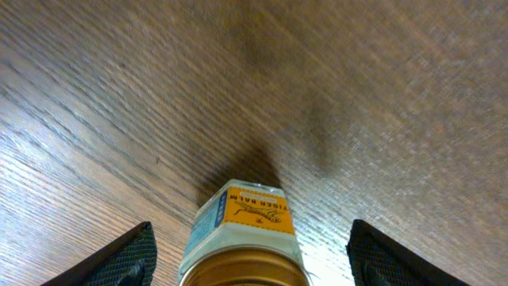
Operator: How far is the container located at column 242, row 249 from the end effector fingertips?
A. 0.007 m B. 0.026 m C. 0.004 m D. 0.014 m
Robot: B. 0.026 m
